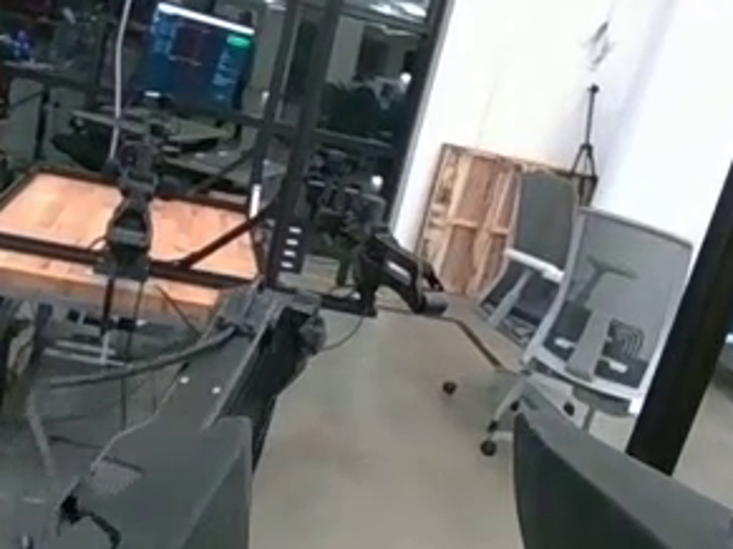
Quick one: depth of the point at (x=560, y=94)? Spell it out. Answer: five hundred five centimetres
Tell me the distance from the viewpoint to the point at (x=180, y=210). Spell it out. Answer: two hundred forty-eight centimetres
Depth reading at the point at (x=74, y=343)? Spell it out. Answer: two hundred seventy-three centimetres
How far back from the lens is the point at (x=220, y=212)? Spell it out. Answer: two hundred sixty centimetres
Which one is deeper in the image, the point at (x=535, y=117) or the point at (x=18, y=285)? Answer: the point at (x=535, y=117)
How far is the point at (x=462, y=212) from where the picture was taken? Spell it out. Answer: five hundred forty-three centimetres
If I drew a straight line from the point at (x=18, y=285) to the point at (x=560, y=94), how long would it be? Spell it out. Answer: three hundred ninety-seven centimetres
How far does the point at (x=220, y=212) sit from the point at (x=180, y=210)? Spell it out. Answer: sixteen centimetres
